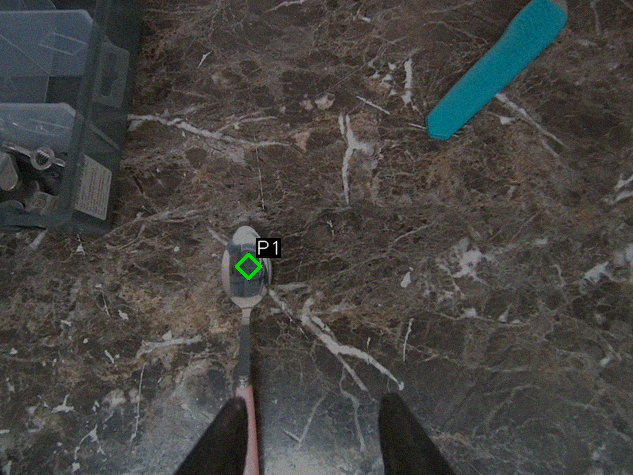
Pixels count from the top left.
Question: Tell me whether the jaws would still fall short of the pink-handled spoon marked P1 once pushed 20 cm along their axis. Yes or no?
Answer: No.

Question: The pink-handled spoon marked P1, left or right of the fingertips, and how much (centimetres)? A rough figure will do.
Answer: left by 4

